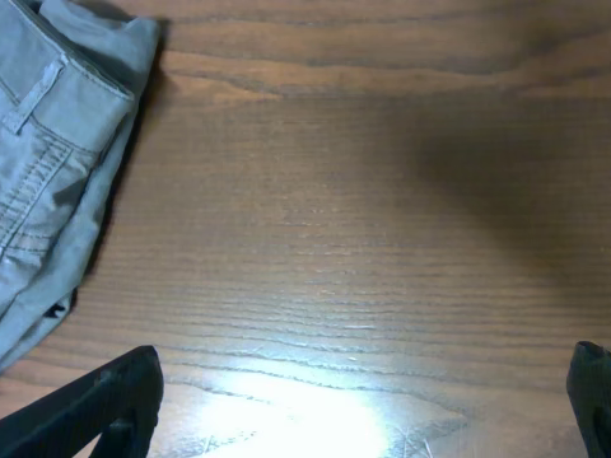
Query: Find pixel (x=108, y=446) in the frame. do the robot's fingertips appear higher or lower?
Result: In the frame, the robot's fingertips appear higher than pixel (x=108, y=446).
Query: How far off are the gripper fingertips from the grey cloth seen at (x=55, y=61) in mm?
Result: 244mm from the fingertips.
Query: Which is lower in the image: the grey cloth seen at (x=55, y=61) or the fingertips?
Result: In the image, the fingertips appear lower than the grey cloth seen at (x=55, y=61).
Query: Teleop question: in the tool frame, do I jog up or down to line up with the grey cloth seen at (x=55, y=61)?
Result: It's up.
